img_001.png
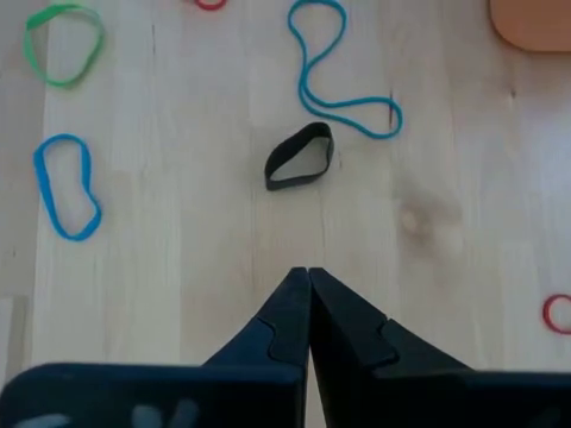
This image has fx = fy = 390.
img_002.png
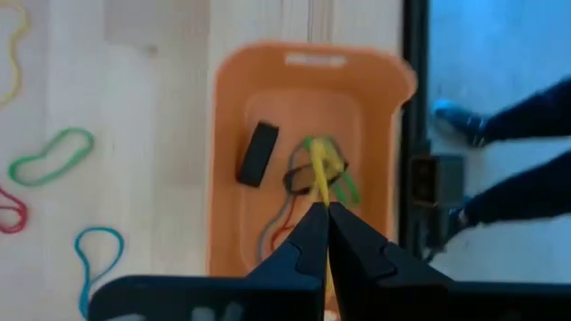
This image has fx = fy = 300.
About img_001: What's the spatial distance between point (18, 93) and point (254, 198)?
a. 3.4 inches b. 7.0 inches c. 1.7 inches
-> b
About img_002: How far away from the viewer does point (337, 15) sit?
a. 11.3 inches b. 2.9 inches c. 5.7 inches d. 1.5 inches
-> a
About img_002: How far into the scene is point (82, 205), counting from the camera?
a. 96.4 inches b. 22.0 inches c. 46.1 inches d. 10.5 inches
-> d
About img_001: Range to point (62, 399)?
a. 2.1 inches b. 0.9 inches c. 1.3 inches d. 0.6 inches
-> c
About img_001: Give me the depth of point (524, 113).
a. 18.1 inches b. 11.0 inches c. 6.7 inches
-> b
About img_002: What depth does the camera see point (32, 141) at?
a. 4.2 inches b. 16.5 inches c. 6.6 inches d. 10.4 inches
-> d
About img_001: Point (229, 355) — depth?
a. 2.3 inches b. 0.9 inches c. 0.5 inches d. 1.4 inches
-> a
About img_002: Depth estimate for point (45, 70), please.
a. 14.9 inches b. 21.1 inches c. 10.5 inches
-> c
